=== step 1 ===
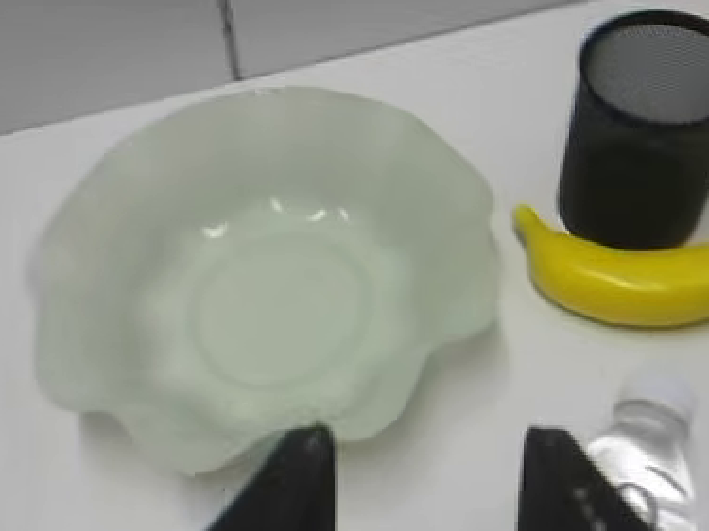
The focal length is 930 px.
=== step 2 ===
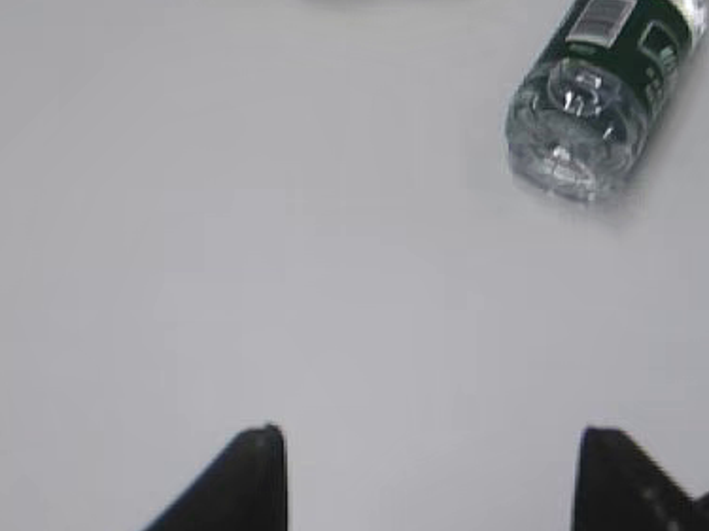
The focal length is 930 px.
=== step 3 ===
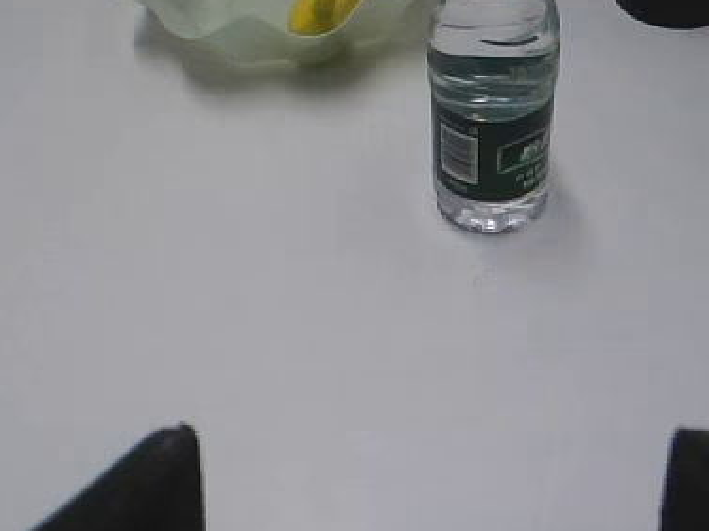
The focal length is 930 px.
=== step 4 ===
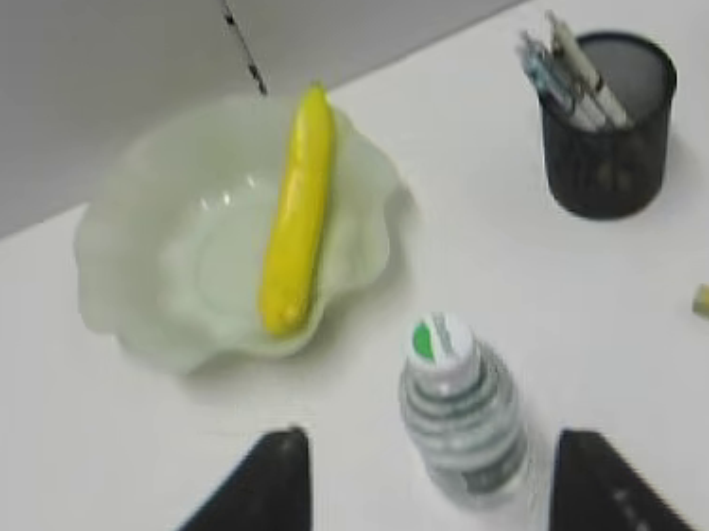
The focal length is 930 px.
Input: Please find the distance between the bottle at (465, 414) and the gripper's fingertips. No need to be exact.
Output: ~31 cm
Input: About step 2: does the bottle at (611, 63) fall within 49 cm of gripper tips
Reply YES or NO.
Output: YES
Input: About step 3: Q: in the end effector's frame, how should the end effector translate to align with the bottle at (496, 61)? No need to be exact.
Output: 3 cm to the right; 1 cm up
